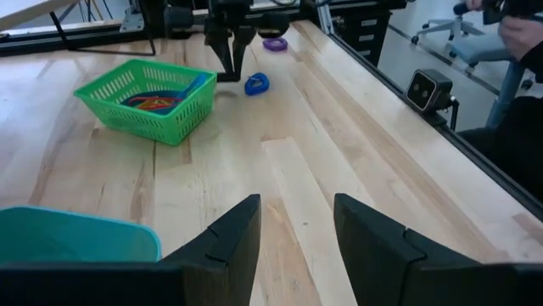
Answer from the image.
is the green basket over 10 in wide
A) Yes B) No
B
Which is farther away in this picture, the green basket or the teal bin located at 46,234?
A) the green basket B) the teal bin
A
